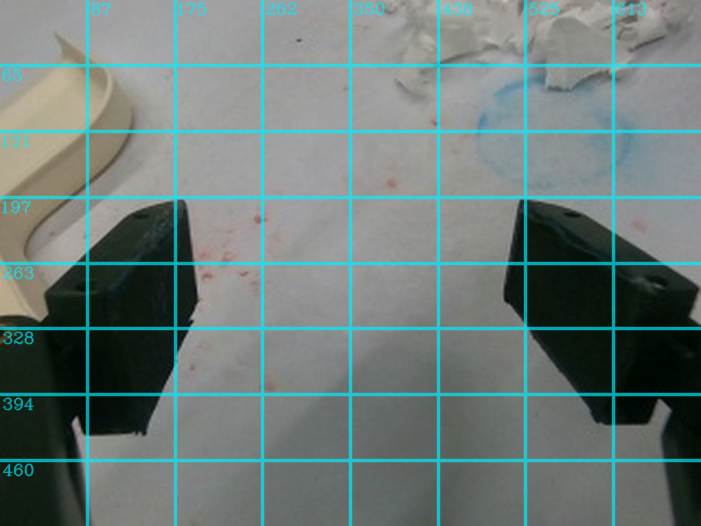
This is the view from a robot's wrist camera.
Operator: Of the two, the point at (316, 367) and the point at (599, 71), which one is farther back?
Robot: the point at (599, 71)
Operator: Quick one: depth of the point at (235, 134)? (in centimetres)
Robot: 18.5cm
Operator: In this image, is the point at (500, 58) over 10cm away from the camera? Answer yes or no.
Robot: yes
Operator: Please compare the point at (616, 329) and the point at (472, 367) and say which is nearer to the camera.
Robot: the point at (616, 329)
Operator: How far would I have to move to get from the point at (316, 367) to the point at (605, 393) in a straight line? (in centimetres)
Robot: 7.1cm
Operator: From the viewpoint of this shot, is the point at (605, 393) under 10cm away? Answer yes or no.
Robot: yes
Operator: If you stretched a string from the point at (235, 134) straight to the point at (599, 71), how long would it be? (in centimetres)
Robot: 13.1cm
